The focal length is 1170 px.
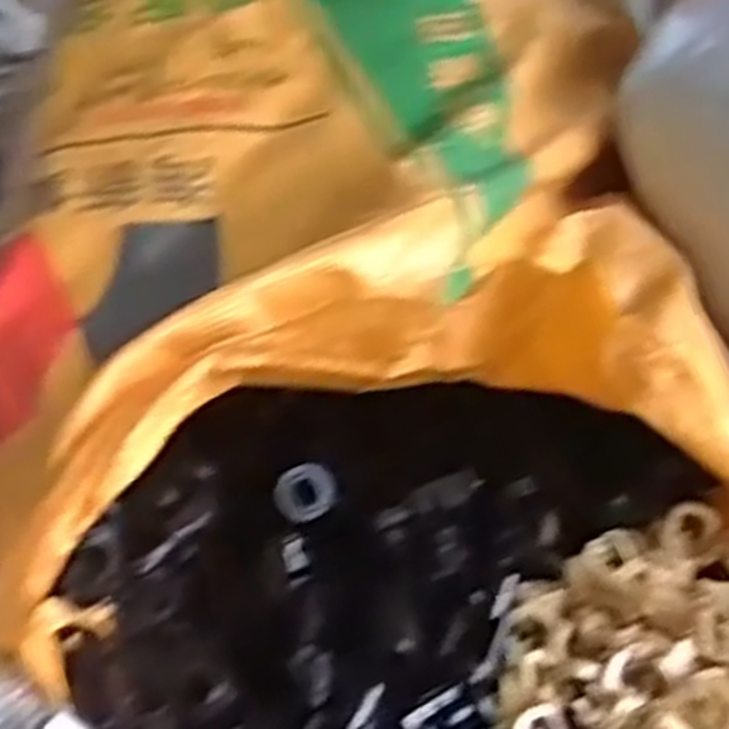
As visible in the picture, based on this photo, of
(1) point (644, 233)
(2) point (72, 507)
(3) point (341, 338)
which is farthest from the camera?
(1) point (644, 233)

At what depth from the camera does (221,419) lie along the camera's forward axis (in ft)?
2.056

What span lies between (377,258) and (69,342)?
18.2 centimetres

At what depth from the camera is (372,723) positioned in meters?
0.466

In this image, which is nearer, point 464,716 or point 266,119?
point 464,716

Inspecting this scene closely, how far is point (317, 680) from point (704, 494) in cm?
20.3

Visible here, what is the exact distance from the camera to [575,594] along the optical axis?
535 mm

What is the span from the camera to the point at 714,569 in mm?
526

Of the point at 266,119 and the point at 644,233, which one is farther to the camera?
the point at 266,119

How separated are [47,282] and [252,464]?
6.29 inches

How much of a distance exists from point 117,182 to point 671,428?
356mm

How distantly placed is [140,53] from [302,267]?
31.7cm

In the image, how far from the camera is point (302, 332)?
0.483m

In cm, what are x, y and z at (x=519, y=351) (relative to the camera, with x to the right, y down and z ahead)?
(7.0, -0.6, 53.0)

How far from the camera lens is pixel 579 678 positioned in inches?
19.50

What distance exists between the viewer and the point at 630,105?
2.289 feet

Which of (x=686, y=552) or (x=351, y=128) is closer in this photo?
(x=686, y=552)

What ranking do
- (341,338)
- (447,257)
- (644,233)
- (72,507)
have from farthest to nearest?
(644,233) > (447,257) > (341,338) > (72,507)

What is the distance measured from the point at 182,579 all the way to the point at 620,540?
0.696 ft

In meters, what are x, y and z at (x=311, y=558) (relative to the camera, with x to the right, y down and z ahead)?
(-0.026, 0.093, 0.571)

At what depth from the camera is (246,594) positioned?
58.3cm

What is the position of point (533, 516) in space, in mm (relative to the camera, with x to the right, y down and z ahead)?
(81, 73, 570)

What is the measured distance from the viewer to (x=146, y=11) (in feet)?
2.588
